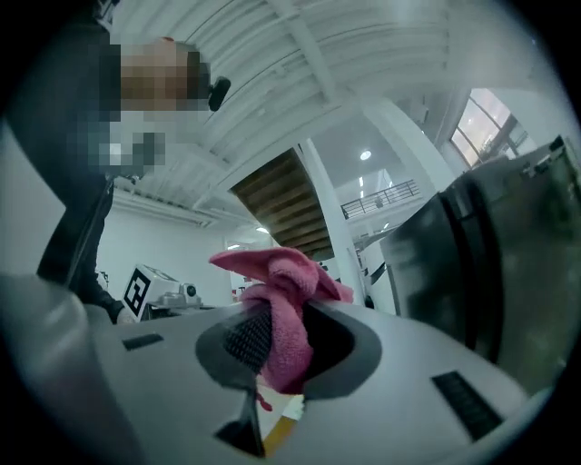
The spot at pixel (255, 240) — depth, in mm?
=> I'd estimate 4292 mm.
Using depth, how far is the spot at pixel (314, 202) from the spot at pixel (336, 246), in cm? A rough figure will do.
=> 129 cm or so.
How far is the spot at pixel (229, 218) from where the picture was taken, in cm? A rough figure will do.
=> Around 290 cm.
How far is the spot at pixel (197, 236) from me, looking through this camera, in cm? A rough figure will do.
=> 276 cm from the camera.
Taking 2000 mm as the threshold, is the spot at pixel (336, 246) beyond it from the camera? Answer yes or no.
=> No.
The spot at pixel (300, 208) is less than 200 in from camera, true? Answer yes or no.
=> Yes.
